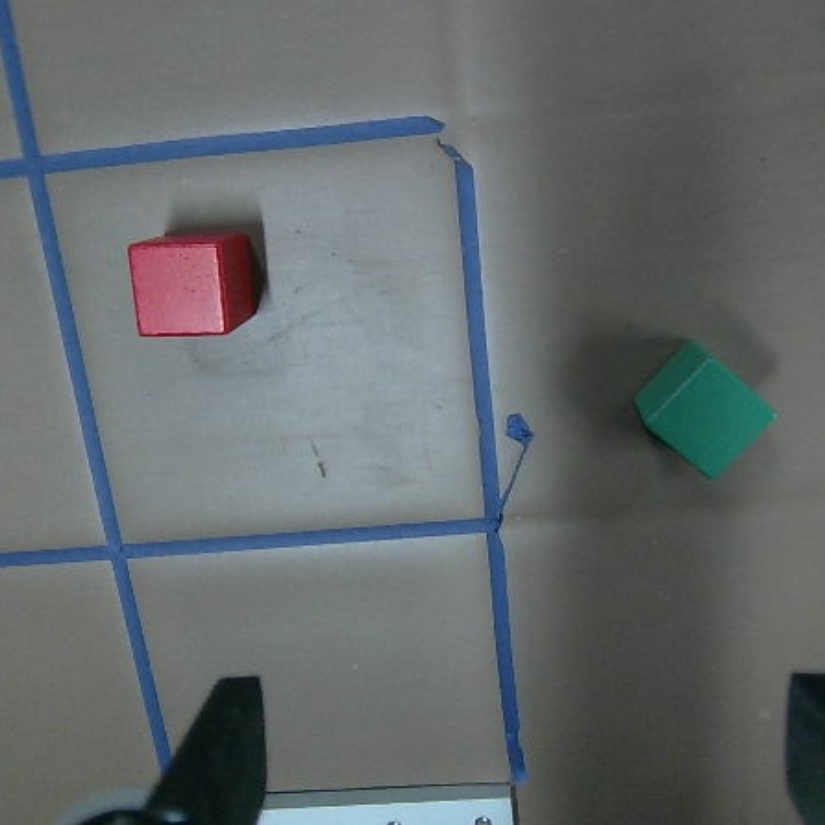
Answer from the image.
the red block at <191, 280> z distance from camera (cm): 41.7
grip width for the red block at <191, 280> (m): 0.061
